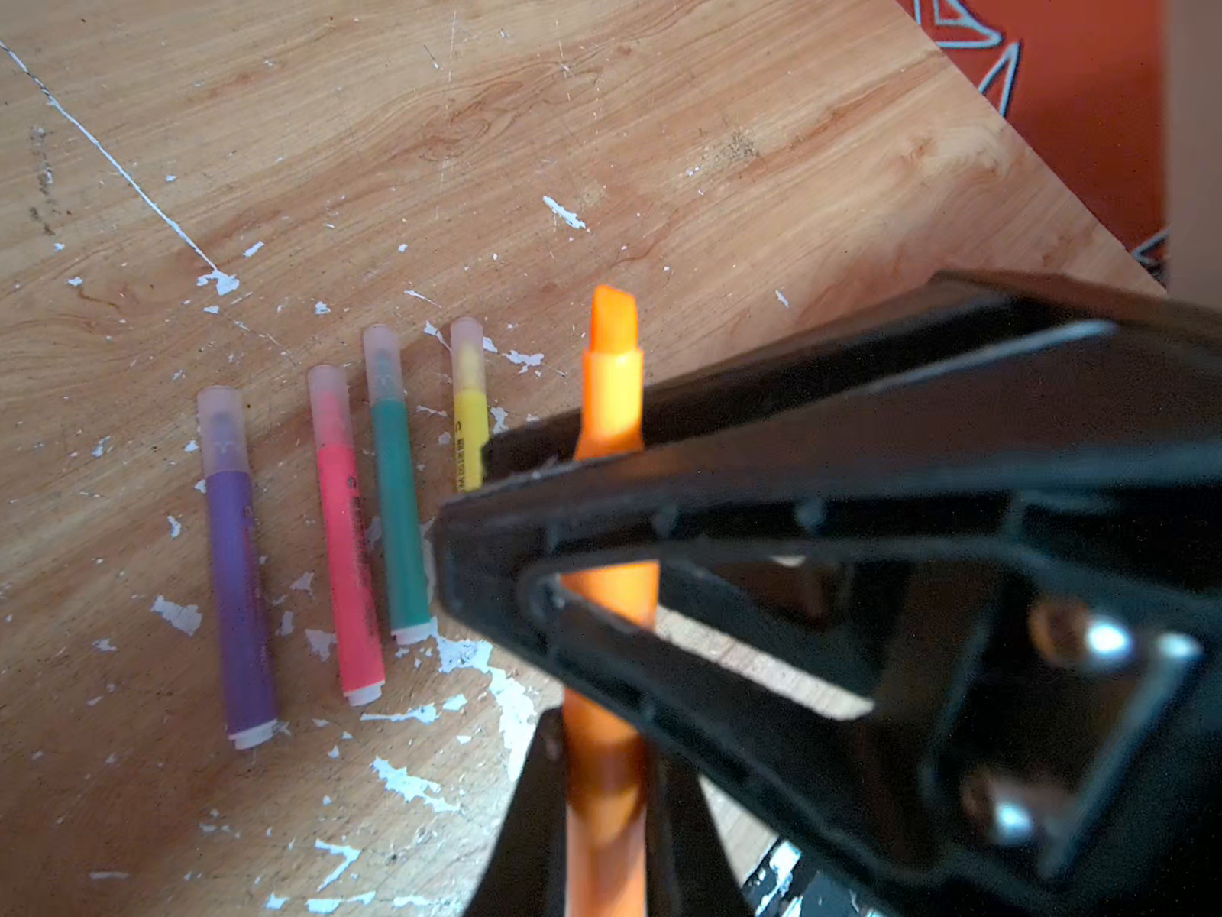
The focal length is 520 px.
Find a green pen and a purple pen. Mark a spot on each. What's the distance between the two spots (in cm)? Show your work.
Green pen: pixel (410, 613), depth ≈ 21.2 cm
Purple pen: pixel (221, 406), depth ≈ 21.9 cm
Difference in the image plane ≈ 11.6 cm
Depth difference = 21.9 - 21.2 = 0.7 cm
Total distance = sqrt(difference in the image plane^2 + depth difference^2) = sqrt(11.6^2 + 0.7^2) = 11.6 cm
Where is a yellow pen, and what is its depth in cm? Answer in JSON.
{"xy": [466, 332], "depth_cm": 25.2}
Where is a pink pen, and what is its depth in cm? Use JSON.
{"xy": [359, 644], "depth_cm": 20.5}
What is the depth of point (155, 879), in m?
0.180
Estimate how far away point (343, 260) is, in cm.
26.0
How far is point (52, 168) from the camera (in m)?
0.240
